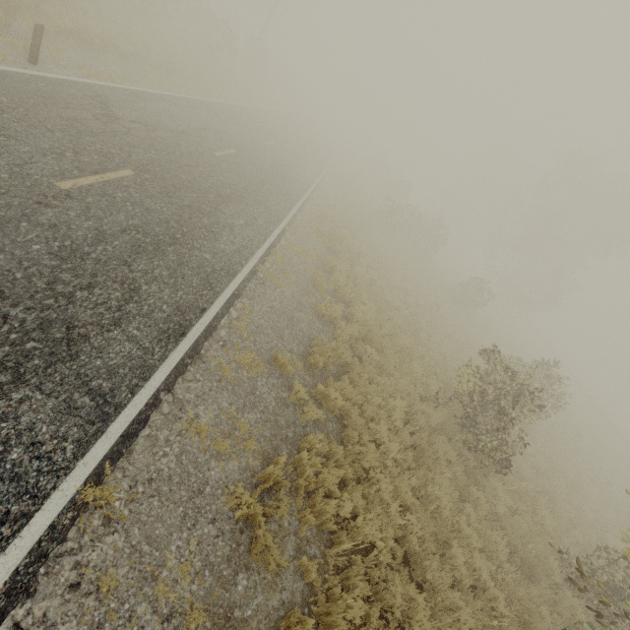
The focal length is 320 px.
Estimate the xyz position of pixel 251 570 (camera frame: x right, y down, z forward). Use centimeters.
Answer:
(-84, 336, 414)

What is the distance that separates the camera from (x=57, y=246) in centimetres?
512

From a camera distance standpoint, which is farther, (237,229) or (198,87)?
(198,87)

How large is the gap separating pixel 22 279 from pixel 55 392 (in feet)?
5.96

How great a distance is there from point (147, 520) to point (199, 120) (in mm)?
15132

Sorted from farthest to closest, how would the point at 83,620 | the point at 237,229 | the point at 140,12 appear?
the point at 140,12, the point at 237,229, the point at 83,620

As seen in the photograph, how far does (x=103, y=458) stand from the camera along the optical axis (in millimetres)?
3797

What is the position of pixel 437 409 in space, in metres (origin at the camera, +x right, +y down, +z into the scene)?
(3.86, 2.96, 9.91)

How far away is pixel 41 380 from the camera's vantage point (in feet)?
12.6

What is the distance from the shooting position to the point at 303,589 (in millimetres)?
4434

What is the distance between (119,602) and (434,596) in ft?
16.8

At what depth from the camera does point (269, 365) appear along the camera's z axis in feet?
22.6

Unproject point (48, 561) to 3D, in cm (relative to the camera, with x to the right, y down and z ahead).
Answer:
(-260, 240, 307)

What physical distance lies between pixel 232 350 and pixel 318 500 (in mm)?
3178

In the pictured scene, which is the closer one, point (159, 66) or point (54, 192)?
point (54, 192)

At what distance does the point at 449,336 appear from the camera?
17.2 metres

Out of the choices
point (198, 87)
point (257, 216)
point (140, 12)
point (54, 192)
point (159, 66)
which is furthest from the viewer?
point (140, 12)

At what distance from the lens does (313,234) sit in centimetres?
1438

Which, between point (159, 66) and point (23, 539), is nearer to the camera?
point (23, 539)

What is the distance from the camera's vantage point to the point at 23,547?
2.94 metres

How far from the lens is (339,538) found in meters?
5.28

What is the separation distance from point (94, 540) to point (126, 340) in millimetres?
2603
